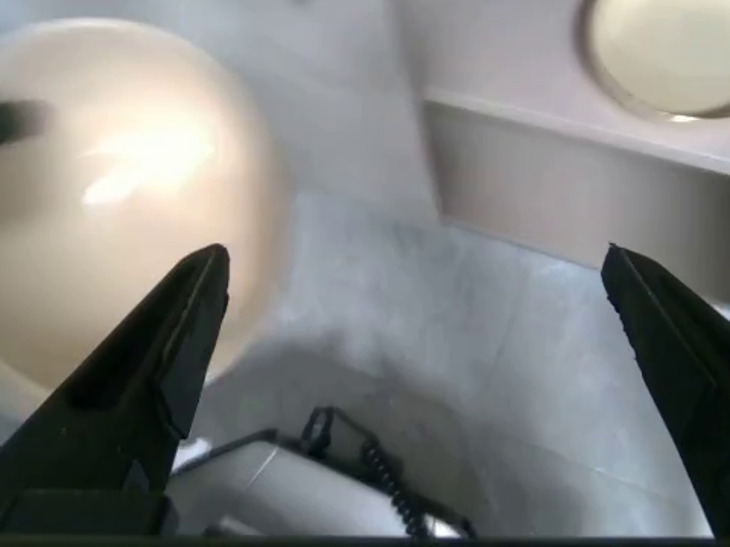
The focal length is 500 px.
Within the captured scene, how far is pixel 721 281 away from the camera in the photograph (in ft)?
1.880

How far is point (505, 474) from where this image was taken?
710mm

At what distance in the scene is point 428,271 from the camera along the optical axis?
0.808 metres

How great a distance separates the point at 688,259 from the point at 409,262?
39.3 cm

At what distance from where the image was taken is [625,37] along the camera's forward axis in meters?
0.344

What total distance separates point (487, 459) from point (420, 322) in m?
0.225

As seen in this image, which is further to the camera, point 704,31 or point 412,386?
point 412,386

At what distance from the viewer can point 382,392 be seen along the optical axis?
30.57 inches

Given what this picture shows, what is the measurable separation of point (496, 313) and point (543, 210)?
206 mm

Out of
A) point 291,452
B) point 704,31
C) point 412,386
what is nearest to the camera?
point 704,31

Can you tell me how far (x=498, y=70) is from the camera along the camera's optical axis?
1.195ft

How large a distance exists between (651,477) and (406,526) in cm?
40.0

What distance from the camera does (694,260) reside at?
58.1 cm

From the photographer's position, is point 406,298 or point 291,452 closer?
point 291,452

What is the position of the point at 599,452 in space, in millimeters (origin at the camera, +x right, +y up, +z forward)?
(335, -254, 692)

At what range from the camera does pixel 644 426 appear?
0.688m

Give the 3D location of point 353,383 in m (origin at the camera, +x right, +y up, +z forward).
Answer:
(-0.016, -0.175, 0.790)
